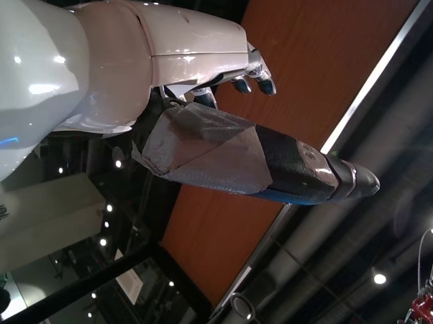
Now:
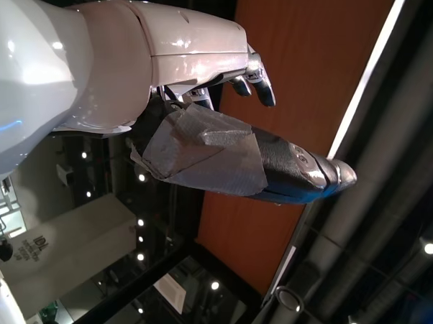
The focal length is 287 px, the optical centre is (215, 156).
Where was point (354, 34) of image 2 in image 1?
[334, 94]
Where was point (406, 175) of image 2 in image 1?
[370, 207]
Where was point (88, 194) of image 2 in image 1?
[60, 170]
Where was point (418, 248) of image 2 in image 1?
[369, 276]
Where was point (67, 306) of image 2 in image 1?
[17, 280]
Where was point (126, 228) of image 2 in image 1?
[93, 211]
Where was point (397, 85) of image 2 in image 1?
[377, 121]
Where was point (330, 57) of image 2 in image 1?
[310, 108]
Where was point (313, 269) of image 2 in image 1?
[270, 281]
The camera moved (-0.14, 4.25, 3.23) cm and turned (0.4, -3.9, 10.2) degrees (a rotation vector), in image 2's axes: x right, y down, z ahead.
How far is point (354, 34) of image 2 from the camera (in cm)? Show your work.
Same point in image 1: (334, 94)
Lens distortion: small
Without the rotation = (334, 94) rotated by (-0.4, 3.9, -10.2) degrees = (344, 72)
Disparity in y = 72 - 34 = 38 px
Pixels from centre = 72 - 156 = -84 px
Depth = (focal length * move down - pixels from centre * move ahead) / disparity = (287 * 4.25 - (-84) * 3.23) / 38 = (1219.75 - (-271.32)) / 38 = 1491.07 / 38 = 39.2 cm
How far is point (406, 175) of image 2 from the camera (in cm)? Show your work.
Same point in image 1: (370, 207)
Lens distortion: small
Without the rotation = (370, 207) rotated by (-0.4, 3.9, -10.2) degrees = (403, 180)
Disparity in y = 180 - 175 = 5 px, too small to triangulate
Depth ≈ 254.8 cm
